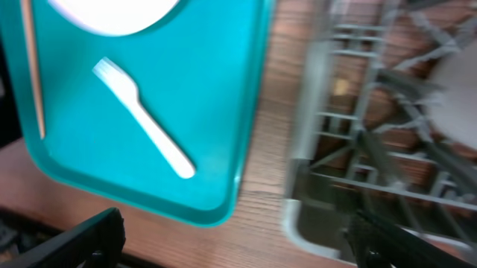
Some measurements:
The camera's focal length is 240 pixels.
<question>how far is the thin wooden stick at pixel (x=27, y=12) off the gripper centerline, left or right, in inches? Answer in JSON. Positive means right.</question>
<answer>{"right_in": -9}</answer>
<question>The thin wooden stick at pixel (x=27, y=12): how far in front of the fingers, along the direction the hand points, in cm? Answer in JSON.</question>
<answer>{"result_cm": 23}</answer>
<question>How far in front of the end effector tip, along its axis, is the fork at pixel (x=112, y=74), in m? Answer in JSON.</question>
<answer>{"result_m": 0.19}</answer>
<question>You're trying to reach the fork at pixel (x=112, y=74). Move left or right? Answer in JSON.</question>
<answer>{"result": "left"}</answer>
